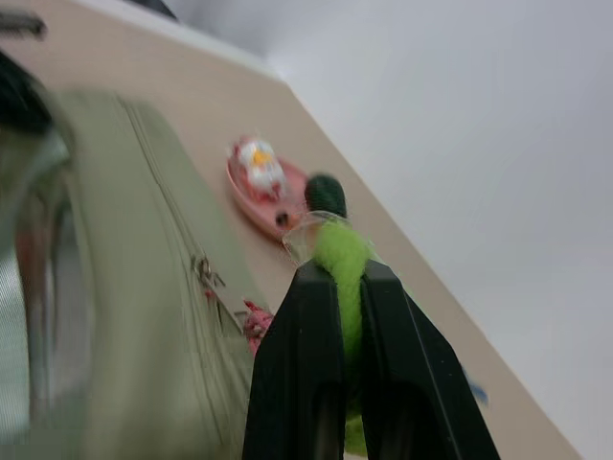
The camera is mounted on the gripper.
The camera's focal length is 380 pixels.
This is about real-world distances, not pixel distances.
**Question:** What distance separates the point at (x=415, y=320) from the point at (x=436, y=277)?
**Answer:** 60.5 centimeters

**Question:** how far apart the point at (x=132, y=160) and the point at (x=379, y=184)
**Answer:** 46.8 centimeters

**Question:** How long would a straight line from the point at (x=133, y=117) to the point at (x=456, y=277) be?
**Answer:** 52.2 centimeters

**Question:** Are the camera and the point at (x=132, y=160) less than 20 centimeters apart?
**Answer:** nope

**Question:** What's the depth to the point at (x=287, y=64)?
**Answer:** 85.6 centimeters

